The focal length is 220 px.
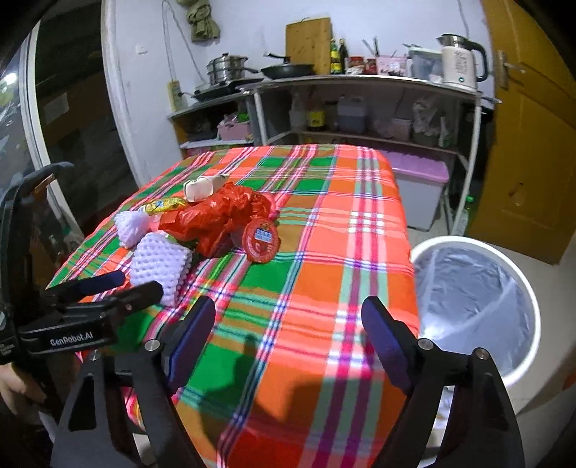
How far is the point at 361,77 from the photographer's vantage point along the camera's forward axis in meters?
0.66

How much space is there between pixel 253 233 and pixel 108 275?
0.17 meters

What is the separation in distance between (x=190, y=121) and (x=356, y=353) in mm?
1661

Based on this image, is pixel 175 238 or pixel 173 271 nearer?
pixel 173 271

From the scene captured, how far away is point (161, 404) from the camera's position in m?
0.04

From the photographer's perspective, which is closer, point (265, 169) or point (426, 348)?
point (426, 348)

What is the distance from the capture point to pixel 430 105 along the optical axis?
70.7 centimetres

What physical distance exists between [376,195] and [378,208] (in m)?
0.04

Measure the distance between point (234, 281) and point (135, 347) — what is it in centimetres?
12.3

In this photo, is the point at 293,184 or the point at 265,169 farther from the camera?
the point at 265,169

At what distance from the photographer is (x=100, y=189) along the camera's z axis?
180.9 cm

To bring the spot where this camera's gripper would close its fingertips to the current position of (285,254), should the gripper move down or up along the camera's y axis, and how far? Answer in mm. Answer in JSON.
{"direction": "up", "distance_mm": 23}

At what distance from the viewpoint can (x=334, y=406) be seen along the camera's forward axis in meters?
0.11

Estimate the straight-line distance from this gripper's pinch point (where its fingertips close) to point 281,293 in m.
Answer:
0.07

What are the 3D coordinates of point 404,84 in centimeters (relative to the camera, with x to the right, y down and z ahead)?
(47.9, -63.8, 63.3)

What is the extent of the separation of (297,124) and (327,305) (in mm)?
1281

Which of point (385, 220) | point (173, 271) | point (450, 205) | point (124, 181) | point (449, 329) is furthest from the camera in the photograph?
point (124, 181)

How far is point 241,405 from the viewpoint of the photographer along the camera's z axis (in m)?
0.12

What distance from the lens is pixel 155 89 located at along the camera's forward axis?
1006 millimetres

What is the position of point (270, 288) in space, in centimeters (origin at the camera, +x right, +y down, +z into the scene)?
(-1.5, 4.3, 20.1)

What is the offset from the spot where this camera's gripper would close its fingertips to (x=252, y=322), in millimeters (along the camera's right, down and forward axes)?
(-30, 31, 45)

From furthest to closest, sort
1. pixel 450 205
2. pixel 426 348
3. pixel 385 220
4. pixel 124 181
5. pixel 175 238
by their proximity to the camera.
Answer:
pixel 124 181
pixel 450 205
pixel 385 220
pixel 175 238
pixel 426 348

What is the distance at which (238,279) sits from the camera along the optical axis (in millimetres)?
215

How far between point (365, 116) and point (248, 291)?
3.884 feet

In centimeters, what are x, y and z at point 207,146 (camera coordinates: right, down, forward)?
(-52.4, -63.1, 130.8)

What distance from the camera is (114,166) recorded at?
6.073 feet

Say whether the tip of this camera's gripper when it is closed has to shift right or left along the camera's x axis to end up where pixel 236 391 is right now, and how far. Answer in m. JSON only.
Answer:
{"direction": "left", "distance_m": 0.037}
